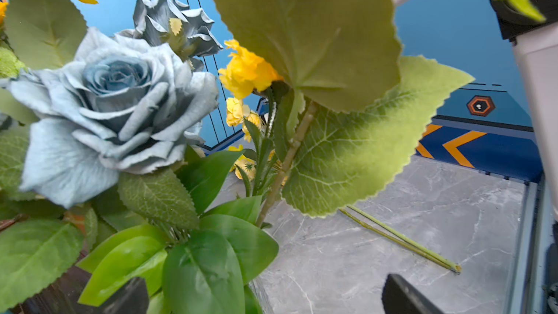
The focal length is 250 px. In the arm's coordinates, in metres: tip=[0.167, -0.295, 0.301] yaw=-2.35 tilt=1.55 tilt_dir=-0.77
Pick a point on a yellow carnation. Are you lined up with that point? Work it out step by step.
Yellow carnation: at (245, 71)
Going straight down, the gripper lands: below the image
Offset right in the image: about -0.001 m
Offset up in the image: about 0.069 m
Image right, in the arm's axes = (cos(yaw), sin(yaw)) = (cos(-2.35), sin(-2.35)) = (-0.703, -0.711)
Image up, in the arm's axes = (-sin(yaw), cos(yaw)) = (0.711, -0.703)
Move = offset right * image right + offset up * image up = -0.001 * (-0.703, -0.711) + 0.069 * (0.711, -0.703) = (0.050, -0.048) m
New position = tip + move = (0.167, -0.295) + (0.050, -0.048) = (0.217, -0.343) m
Length of the move = sqrt(0.050^2 + (-0.048)^2) = 0.069 m
Lined up (within 0.02 m)? 0.069 >= 0.02, so no
